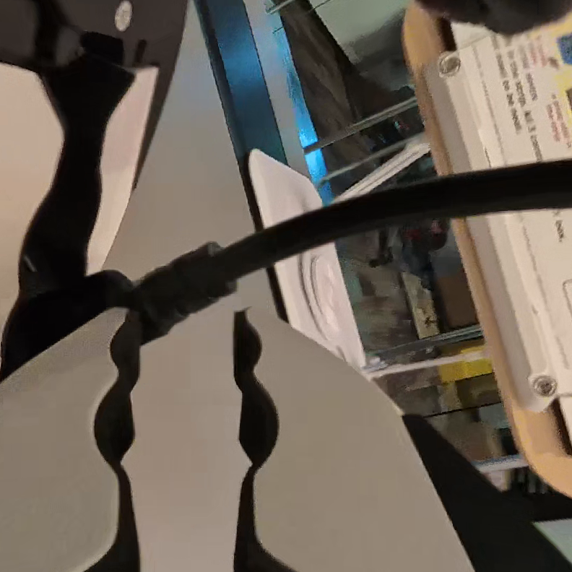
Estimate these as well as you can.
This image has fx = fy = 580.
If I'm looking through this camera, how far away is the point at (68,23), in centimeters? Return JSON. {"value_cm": 10.7}
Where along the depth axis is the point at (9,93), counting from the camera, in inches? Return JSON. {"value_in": 4.1}
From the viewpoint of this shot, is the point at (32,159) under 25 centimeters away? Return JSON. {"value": true}
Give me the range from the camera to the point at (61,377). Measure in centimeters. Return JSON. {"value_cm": 9.8}
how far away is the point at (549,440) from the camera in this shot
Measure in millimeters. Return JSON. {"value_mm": 353}
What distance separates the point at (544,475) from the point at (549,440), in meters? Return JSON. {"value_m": 0.021}
